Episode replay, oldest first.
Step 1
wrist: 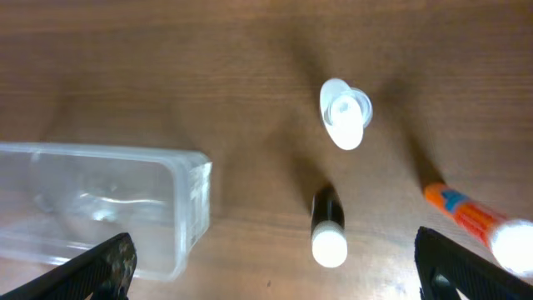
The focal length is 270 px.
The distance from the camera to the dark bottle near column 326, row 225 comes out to 25 centimetres.
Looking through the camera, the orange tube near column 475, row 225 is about 22 centimetres away.
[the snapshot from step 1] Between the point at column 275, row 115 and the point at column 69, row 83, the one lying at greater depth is the point at column 69, row 83.
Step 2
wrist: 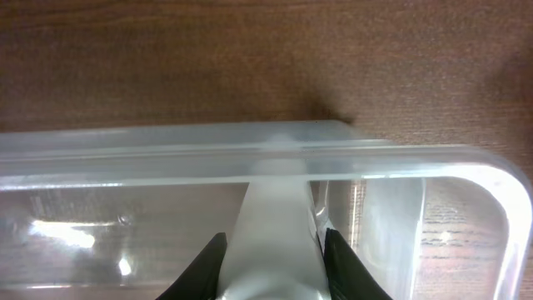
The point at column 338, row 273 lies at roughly 7 centimetres from the camera.
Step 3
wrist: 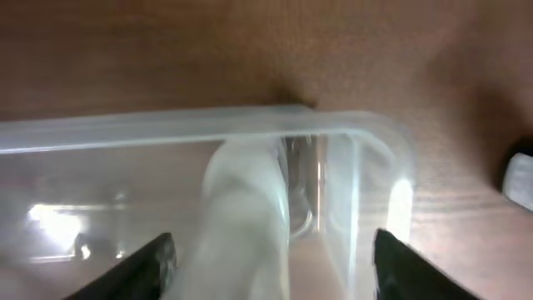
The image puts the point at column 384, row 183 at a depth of 20 centimetres.
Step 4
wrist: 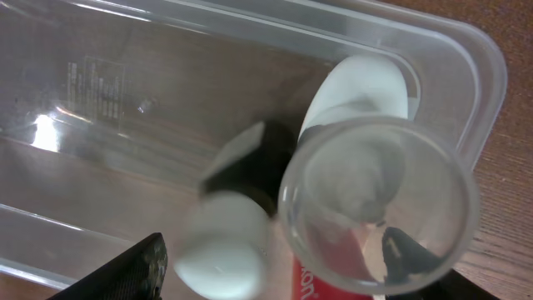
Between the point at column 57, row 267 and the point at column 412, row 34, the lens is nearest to the point at column 412, row 34.
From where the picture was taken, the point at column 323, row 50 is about 17 centimetres away.
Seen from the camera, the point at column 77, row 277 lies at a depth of 25 centimetres.
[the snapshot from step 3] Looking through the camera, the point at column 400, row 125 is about 19 centimetres away.
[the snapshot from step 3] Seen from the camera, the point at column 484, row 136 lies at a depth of 20 centimetres.
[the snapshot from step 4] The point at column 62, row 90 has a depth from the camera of 20 centimetres.
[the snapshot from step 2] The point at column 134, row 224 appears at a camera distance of 18 centimetres.
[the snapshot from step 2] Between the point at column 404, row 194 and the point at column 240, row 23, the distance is 14 centimetres.
